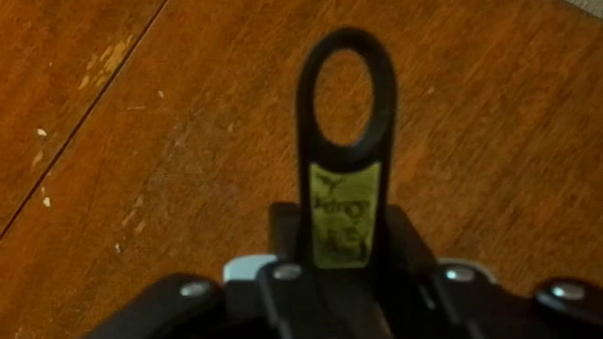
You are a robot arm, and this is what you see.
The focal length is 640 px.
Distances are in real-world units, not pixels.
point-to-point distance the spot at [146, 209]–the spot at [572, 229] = 0.206 m.
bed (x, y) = Not in the image.
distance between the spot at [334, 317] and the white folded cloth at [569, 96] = No white folded cloth in view.
